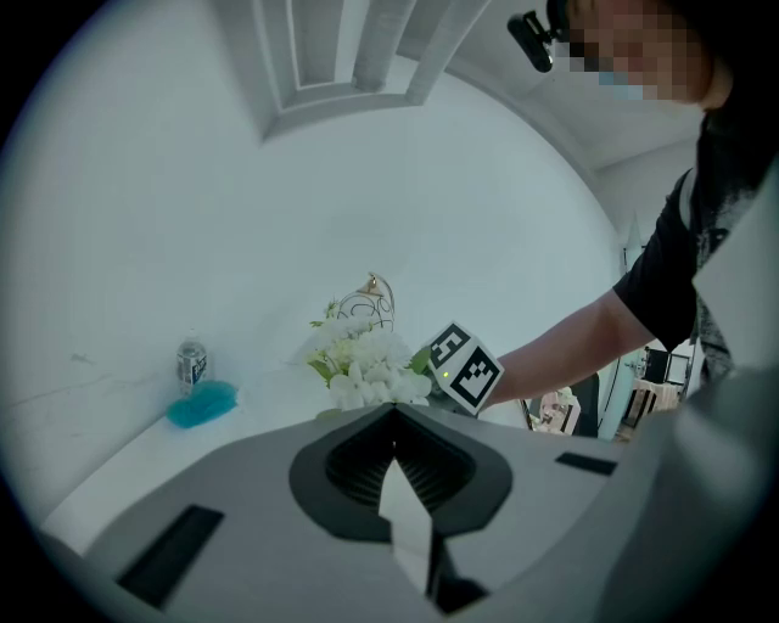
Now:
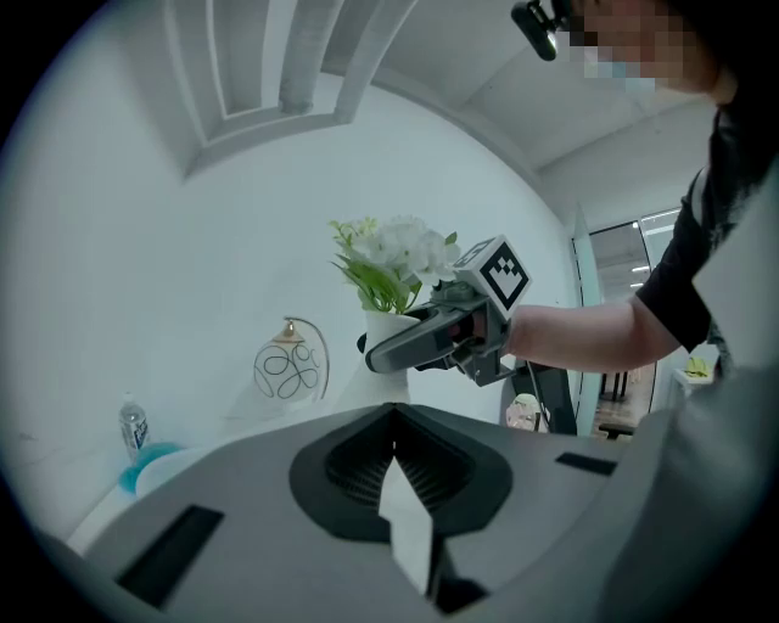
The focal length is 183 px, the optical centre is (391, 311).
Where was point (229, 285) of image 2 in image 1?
[308, 242]
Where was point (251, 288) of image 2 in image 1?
[329, 248]
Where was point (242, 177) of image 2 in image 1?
[322, 146]
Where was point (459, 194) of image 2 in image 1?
[520, 185]
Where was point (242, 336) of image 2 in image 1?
[317, 289]
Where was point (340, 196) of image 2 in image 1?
[413, 174]
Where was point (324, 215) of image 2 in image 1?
[399, 191]
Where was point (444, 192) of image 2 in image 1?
[507, 182]
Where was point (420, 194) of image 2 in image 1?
[485, 181]
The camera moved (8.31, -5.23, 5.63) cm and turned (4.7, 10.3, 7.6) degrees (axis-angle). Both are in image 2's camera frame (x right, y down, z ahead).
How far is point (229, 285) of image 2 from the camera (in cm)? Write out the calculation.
Match in image 1: (308, 242)
Lens distortion: too large to triangulate
Depth by eye: about 38.8 cm
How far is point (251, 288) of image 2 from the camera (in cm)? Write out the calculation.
Match in image 1: (329, 248)
Lens distortion: too large to triangulate
Depth by eye: about 41.4 cm
